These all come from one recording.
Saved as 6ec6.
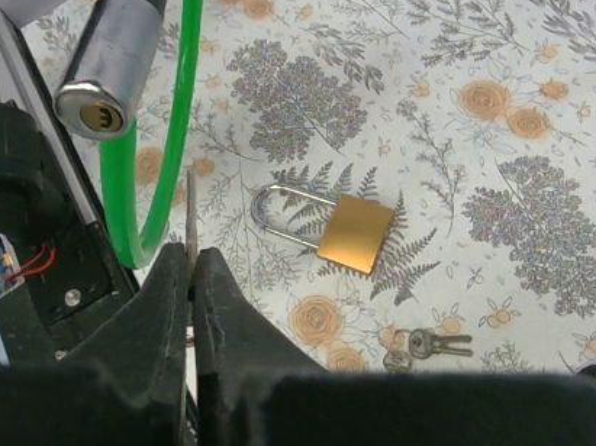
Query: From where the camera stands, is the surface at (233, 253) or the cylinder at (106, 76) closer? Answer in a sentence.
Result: For the surface at (233, 253) versus the cylinder at (106, 76), closer to the camera is the cylinder at (106, 76).
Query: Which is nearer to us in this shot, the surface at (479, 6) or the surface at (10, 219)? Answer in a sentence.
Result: In the comparison between the surface at (479, 6) and the surface at (10, 219), the closer to the camera is the surface at (10, 219).
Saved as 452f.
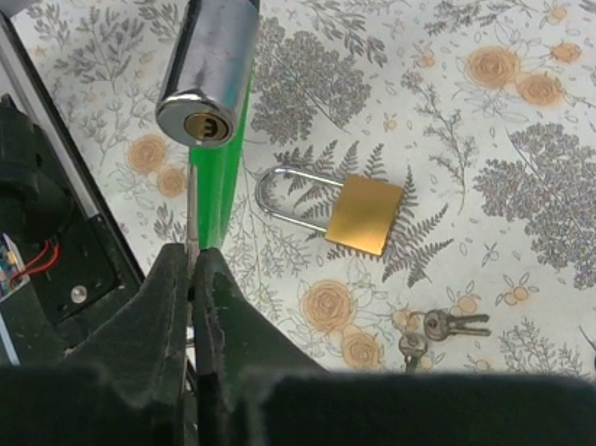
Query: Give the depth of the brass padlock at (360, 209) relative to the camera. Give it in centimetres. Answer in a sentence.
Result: The z-distance from the camera to the brass padlock at (360, 209) is 49.6 cm.
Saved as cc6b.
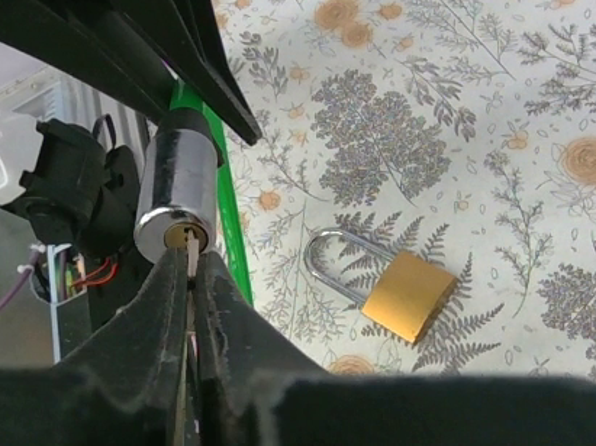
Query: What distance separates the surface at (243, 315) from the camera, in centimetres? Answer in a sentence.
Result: The estimated depth of the surface at (243, 315) from the camera is 10.0 cm.
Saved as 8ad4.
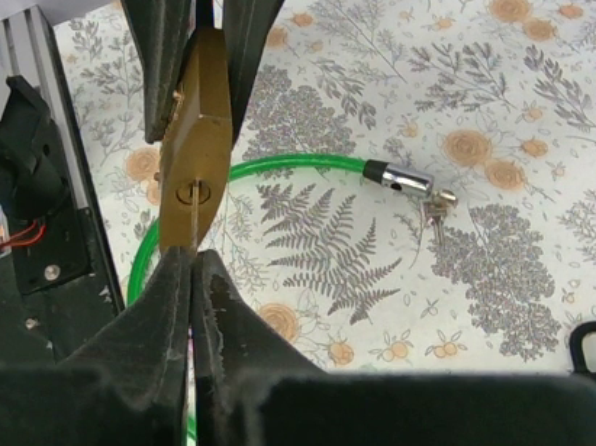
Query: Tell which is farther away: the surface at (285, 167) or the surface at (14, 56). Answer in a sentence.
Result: Given the surface at (285, 167) and the surface at (14, 56), the farther one from the lens is the surface at (14, 56).
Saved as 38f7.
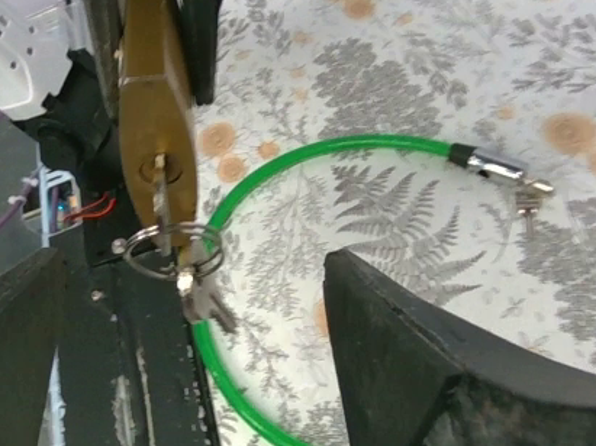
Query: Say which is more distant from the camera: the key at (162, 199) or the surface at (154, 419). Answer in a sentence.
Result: Seen from the camera, of the key at (162, 199) and the surface at (154, 419) the further one is the surface at (154, 419).
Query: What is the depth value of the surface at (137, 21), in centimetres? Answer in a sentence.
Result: In camera coordinates, the surface at (137, 21) has a depth of 12.9 cm.
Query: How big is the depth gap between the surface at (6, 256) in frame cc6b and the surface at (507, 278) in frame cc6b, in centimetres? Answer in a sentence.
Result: The difference in camera distance, the surface at (6, 256) in frame cc6b minus the surface at (507, 278) in frame cc6b, is 17.1 cm.
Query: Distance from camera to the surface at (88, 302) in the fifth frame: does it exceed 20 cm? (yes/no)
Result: yes
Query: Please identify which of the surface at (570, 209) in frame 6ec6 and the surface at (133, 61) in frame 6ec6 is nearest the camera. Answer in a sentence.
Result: In the comparison between the surface at (570, 209) in frame 6ec6 and the surface at (133, 61) in frame 6ec6, the closer to the camera is the surface at (133, 61) in frame 6ec6.
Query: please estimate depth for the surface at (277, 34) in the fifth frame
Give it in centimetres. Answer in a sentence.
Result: Along the camera's viewing axis, the surface at (277, 34) in the fifth frame is 65.9 cm out.
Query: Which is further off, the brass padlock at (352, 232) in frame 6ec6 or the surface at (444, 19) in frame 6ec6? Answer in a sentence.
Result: Checking the brass padlock at (352, 232) in frame 6ec6 against the surface at (444, 19) in frame 6ec6, the farther from the camera turns out to be the surface at (444, 19) in frame 6ec6.
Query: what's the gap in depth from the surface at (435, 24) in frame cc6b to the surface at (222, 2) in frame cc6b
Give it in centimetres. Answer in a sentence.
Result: The surface at (222, 2) in frame cc6b is more remote from the camera than the surface at (435, 24) in frame cc6b by 11.4 cm.
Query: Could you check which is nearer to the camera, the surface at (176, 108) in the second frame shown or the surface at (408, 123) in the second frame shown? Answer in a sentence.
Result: Measured from the camera, the closer of the surface at (176, 108) in the second frame shown and the surface at (408, 123) in the second frame shown is the surface at (176, 108) in the second frame shown.
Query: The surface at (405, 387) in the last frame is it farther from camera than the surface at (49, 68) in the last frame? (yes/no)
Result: no
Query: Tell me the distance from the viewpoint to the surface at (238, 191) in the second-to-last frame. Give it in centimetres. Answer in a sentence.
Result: The distance between the lens and the surface at (238, 191) in the second-to-last frame is 58.6 cm.
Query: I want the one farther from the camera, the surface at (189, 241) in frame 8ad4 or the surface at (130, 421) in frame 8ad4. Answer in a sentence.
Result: In terms of distance to the camera, between the surface at (189, 241) in frame 8ad4 and the surface at (130, 421) in frame 8ad4 the larger belongs to the surface at (189, 241) in frame 8ad4.
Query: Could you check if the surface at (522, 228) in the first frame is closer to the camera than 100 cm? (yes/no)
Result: yes
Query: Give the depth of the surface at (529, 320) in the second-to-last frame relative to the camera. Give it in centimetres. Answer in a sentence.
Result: The camera depth at the surface at (529, 320) in the second-to-last frame is 50.9 cm.
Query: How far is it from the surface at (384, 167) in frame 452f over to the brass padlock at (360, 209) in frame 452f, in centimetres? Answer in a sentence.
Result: From the surface at (384, 167) in frame 452f to the brass padlock at (360, 209) in frame 452f it is 4.8 cm.
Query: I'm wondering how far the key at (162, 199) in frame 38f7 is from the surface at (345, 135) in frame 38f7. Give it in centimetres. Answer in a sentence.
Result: The key at (162, 199) in frame 38f7 lies at a distance from the surface at (345, 135) in frame 38f7 of about 45.4 cm.
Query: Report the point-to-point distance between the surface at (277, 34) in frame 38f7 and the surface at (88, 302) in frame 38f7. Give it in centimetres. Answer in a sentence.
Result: The Euclidean distance from the surface at (277, 34) in frame 38f7 to the surface at (88, 302) in frame 38f7 measures 33.8 cm.
